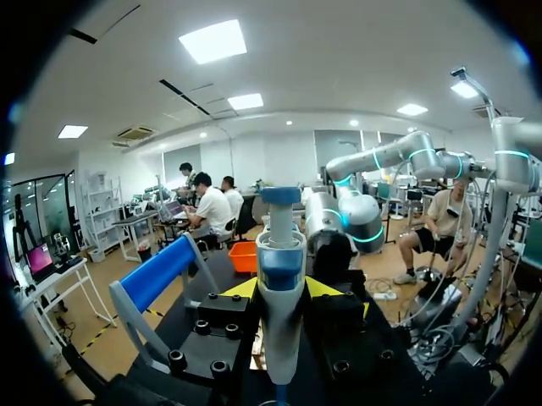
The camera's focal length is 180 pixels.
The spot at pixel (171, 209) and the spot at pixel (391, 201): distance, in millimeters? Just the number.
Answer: 3190
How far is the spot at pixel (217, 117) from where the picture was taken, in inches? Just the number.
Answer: 136.6
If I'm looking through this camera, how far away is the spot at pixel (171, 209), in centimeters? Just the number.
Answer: 218.4
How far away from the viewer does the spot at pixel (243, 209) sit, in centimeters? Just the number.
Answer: 265.1
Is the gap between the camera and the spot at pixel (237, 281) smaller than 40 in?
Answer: yep
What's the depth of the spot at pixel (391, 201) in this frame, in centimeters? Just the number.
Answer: 232.9
